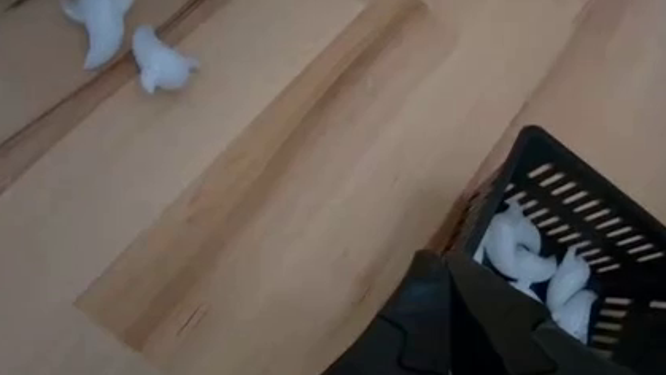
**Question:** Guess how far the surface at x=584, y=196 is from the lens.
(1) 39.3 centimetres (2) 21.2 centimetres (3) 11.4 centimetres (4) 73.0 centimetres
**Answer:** 2

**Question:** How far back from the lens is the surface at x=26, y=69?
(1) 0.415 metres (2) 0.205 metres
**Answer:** 2

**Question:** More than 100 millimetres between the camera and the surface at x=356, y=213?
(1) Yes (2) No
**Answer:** 1

